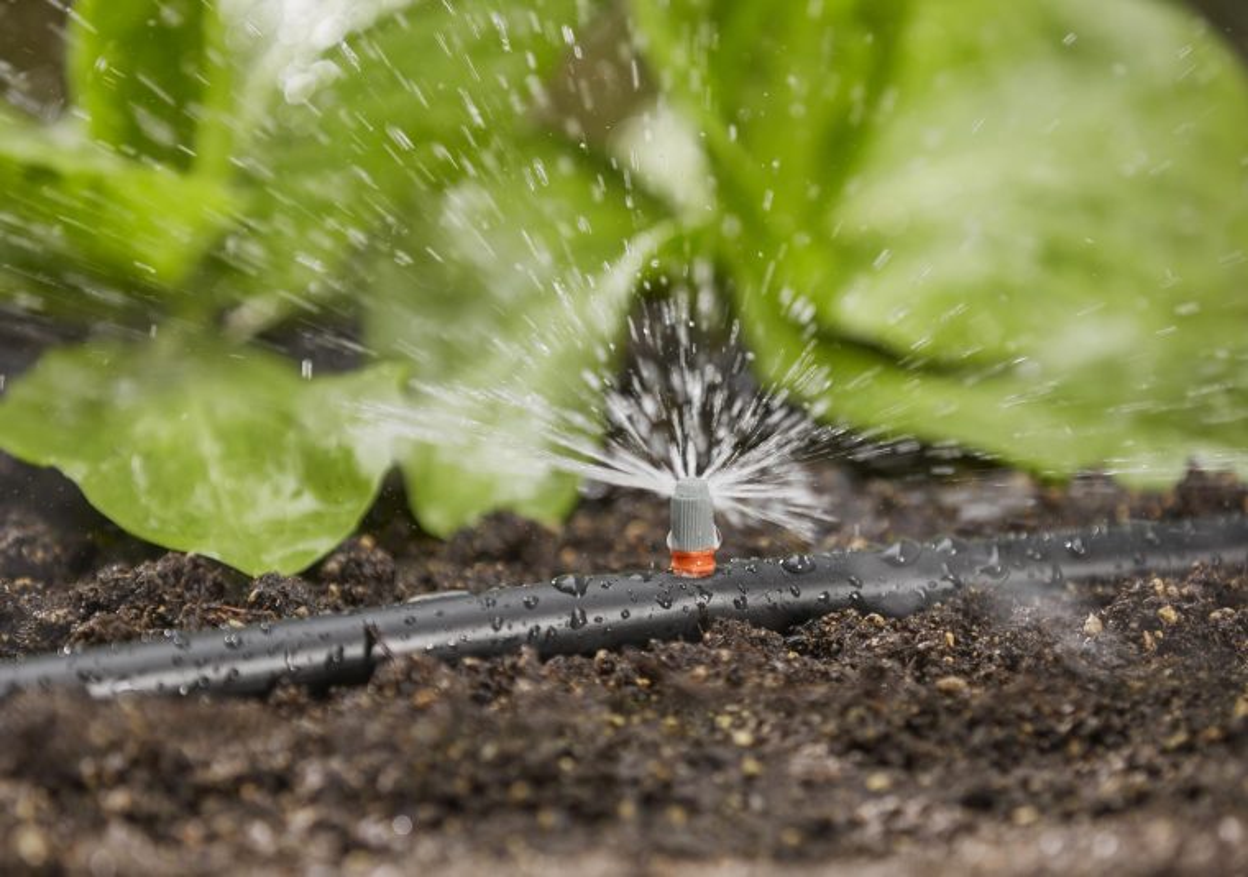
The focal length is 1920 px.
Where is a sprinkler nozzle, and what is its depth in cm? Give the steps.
Position in the image: (692, 529)
Edges: (692, 478), (693, 577)
Apparent span = sqrt((693 - 692)**2 + (577 - 478)**2) = 99 px
Physical span ~ 2.2 cm
Distance from the camera = focal length * physical span / apparent span = 1920 * 2.2 / 99 = 42.7 cm
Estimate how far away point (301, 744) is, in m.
0.358
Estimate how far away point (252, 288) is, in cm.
50.6
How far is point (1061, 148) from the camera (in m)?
0.519
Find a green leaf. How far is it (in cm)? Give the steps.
Position in the image: (508, 322)
Edges: (449, 532), (557, 145)
Apparent span = sqrt((557 - 449)**2 + (532 - 145)**2) = 402 px
Physical span ~ 11.0 cm
Distance from the camera = focal length * physical span / apparent span = 1920 * 11.0 / 402 = 52.5 cm
